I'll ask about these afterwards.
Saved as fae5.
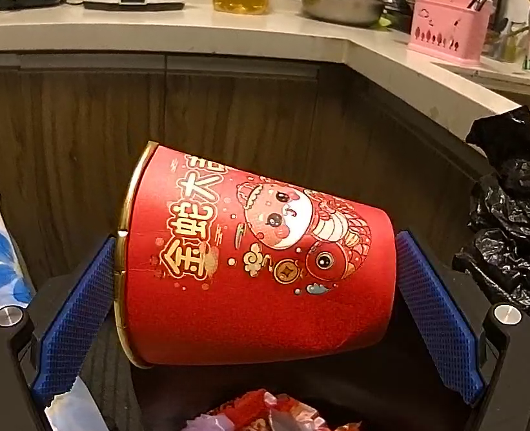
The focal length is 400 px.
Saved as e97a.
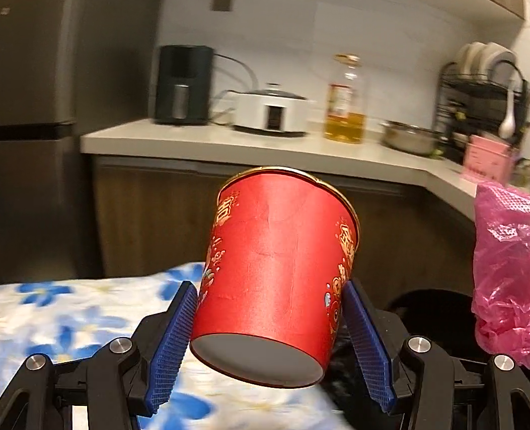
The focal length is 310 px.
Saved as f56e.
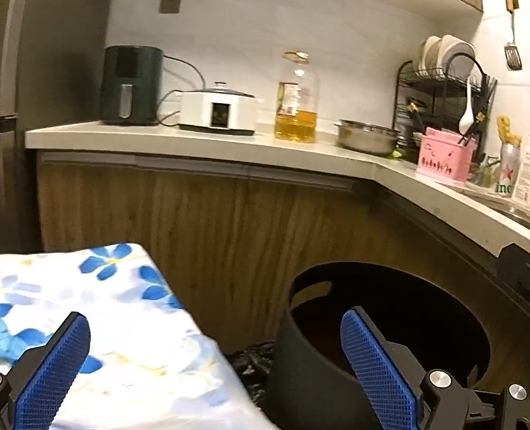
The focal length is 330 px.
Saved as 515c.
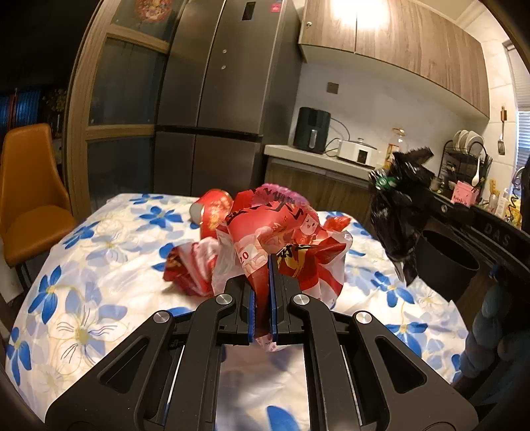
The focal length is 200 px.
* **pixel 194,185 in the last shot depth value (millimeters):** 1105
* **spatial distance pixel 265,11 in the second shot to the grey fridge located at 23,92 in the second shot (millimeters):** 999
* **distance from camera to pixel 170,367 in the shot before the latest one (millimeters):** 271
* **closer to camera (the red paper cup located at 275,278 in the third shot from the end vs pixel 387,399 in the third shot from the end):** pixel 387,399 in the third shot from the end
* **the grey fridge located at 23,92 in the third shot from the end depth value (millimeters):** 567
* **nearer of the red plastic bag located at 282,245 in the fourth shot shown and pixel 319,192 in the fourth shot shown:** red plastic bag located at 282,245 in the fourth shot shown
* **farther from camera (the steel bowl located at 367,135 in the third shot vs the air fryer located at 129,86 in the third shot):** steel bowl
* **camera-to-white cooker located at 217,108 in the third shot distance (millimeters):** 985
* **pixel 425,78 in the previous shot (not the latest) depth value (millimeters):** 1118
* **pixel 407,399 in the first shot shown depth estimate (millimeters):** 309
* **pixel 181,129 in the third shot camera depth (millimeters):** 1056
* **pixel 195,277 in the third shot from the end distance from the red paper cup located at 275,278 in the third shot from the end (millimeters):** 405
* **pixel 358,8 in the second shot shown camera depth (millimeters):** 1094
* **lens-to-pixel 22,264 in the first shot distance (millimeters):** 332
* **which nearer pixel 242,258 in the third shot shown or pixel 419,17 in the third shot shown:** pixel 242,258 in the third shot shown
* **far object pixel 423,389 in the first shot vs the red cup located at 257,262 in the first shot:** pixel 423,389 in the first shot
